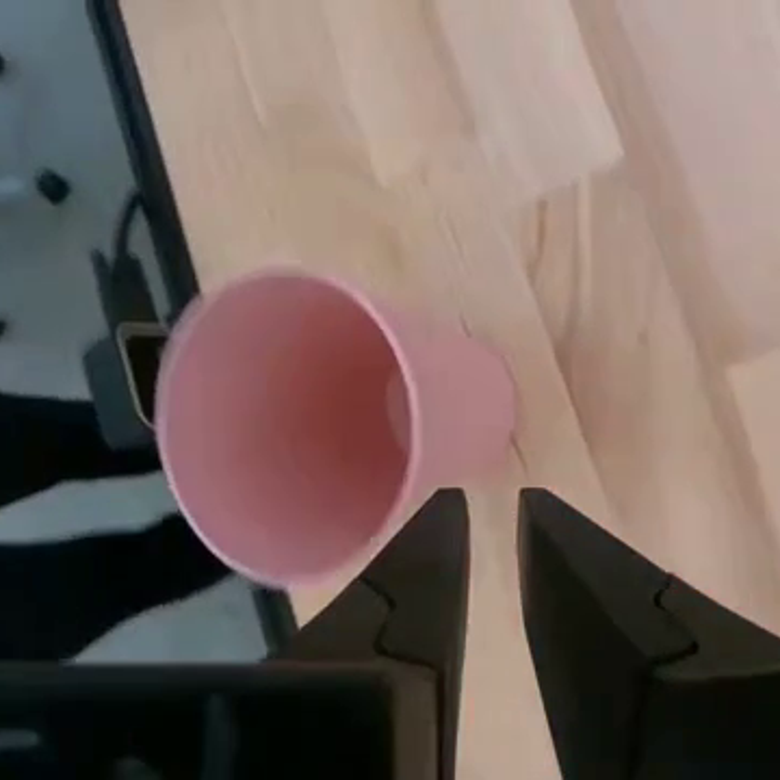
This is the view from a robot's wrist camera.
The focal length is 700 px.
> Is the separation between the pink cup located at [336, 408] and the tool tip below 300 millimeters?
yes
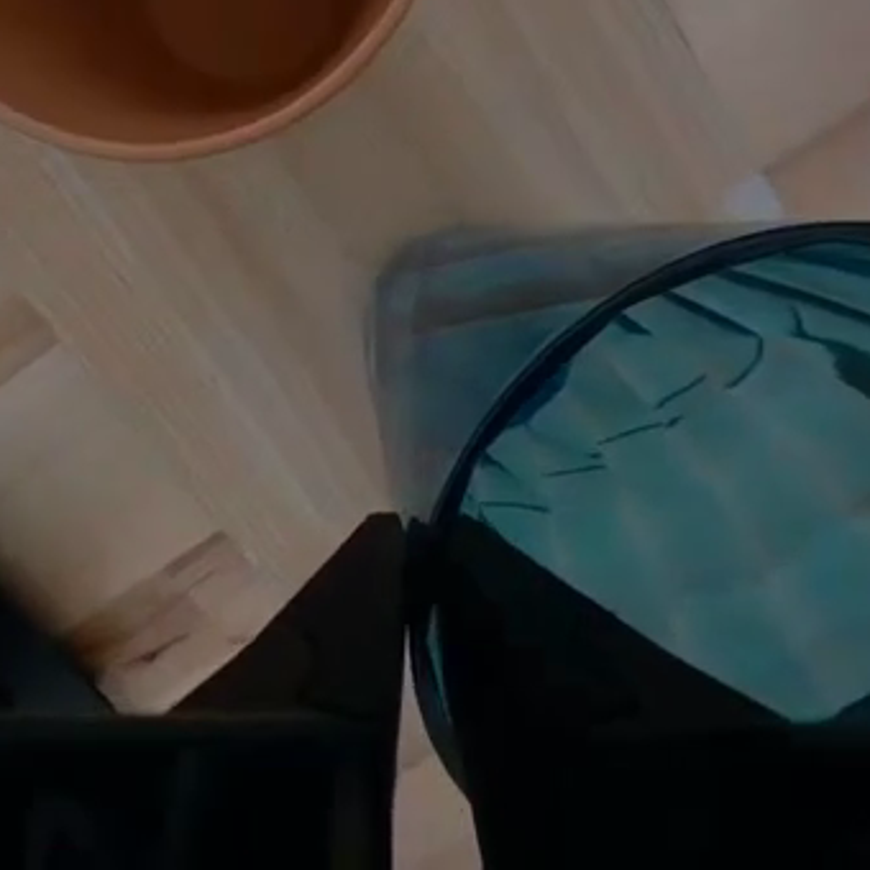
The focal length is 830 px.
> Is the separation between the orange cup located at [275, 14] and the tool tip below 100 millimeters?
no
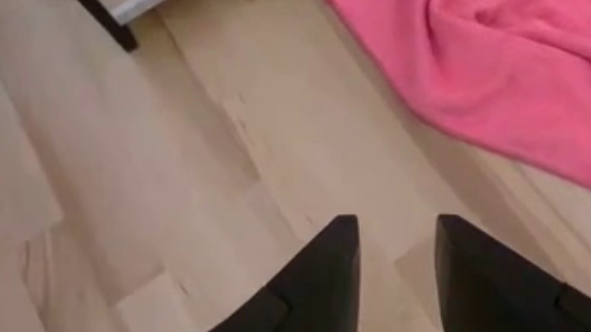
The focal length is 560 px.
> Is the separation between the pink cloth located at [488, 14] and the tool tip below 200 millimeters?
no
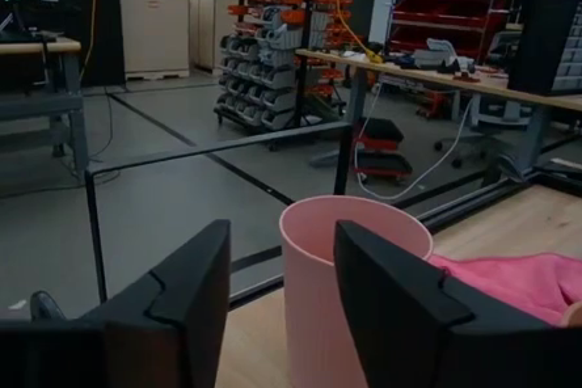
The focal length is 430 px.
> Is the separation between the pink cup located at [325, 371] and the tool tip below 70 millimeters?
no
